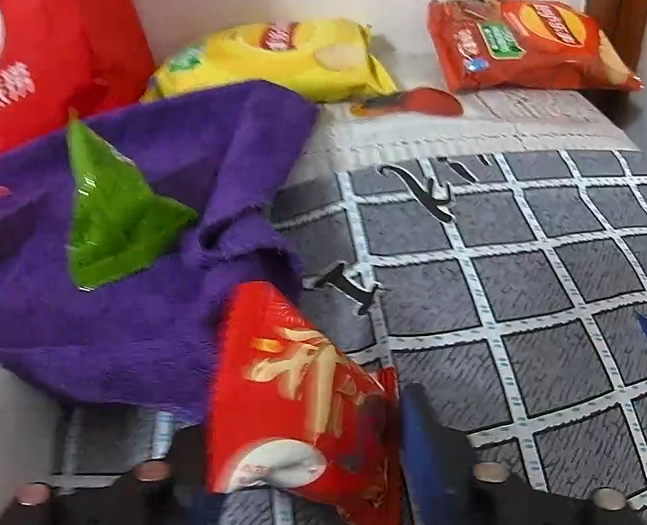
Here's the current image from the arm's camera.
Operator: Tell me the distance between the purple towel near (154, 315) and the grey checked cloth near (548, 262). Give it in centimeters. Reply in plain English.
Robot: About 17.1 cm.
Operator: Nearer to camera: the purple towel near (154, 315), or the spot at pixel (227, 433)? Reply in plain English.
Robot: Closer: the spot at pixel (227, 433)
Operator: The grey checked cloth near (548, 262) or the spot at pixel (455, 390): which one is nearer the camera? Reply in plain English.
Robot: The spot at pixel (455, 390) is nearer the lens.
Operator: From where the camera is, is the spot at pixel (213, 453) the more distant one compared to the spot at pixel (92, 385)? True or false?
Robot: False.
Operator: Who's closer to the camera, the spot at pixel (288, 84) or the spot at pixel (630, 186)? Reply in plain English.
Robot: The spot at pixel (630, 186) is nearer.
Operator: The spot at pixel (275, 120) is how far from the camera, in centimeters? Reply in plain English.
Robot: The depth is 22.2 cm.
